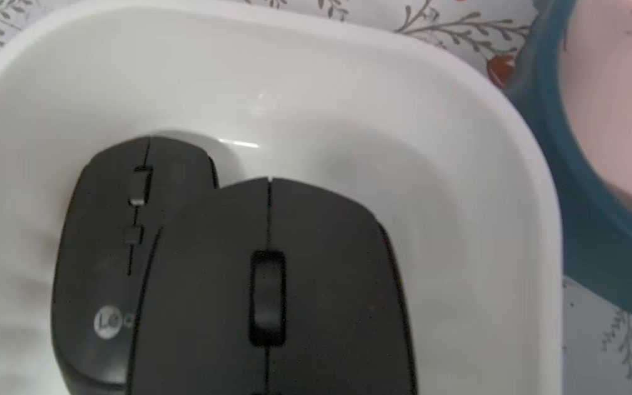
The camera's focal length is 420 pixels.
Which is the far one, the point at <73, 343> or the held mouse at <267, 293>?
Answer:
The point at <73, 343>
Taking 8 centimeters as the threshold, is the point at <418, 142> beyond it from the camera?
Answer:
Yes
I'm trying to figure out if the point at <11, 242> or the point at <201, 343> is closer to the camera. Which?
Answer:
The point at <201, 343>
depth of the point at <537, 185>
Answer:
12.4 centimeters
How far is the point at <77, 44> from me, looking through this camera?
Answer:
12.9 centimeters
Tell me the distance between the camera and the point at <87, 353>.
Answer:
12.8 centimeters
